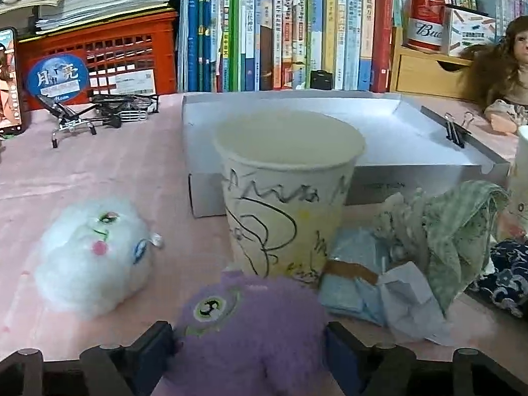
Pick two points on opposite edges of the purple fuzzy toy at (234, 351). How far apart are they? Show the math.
True size ≈ 5.2 cm
Opposite edges: (177, 348), (323, 356)
Apparent size = √((323 - 177)² + (356 - 348)²) = 146 px
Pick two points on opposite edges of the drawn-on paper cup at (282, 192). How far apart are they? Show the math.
True size ≈ 5.7 cm
Opposite edges: (223, 184), (343, 202)
Apparent size = √((343 - 223)² + (202 - 184)²) = 121 px
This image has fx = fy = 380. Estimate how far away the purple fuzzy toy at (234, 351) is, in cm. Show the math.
Distance = focal length · true size / apparent size = 380 · 5.2 / 146 = 13.5 cm
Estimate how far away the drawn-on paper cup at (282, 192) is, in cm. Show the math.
Distance = focal length · true size / apparent size = 380 · 5.7 / 121 = 17.9 cm
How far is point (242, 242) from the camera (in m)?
0.191
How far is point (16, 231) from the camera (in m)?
0.259
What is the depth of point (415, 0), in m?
0.509
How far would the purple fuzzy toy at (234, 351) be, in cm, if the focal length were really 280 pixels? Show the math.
Distance = focal length · true size / apparent size = 280 · 5.2 / 146 = 10.0 cm
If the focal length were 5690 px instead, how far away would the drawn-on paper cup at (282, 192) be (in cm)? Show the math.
Distance = focal length · true size / apparent size = 5690 · 5.7 / 121 = 268.0 cm
